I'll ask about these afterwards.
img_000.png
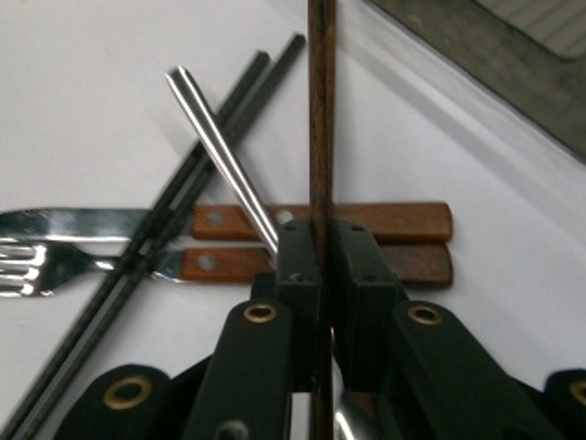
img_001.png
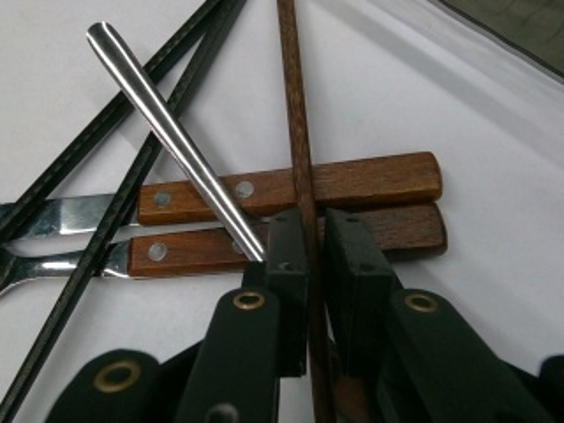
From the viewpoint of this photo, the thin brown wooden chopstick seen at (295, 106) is 13 centimeters away.
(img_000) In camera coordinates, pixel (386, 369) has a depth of 7 centimeters.
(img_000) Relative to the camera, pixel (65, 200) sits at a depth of 17 centimeters.
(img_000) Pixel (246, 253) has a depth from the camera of 15 centimeters.
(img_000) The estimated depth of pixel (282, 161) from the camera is 17 centimeters.
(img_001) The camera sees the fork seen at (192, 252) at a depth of 12 centimeters.
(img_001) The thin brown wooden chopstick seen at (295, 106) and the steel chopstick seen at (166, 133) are 5 centimeters apart.
